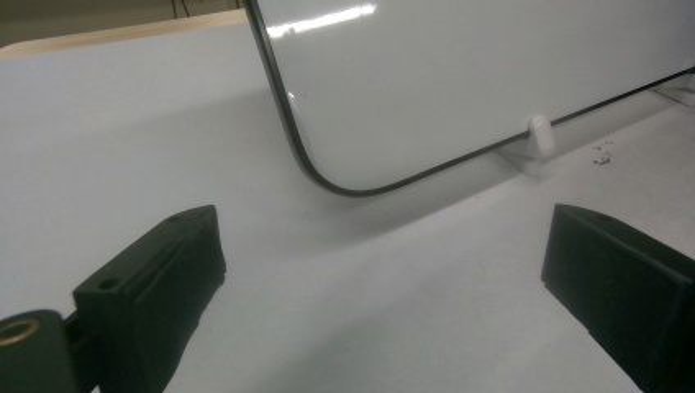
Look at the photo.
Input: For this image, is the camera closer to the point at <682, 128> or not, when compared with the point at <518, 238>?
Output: nope
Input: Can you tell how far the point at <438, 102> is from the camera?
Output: 6.6 in
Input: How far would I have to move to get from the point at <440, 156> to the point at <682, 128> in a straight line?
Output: 7.9 in
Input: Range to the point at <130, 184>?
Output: 7.9 in
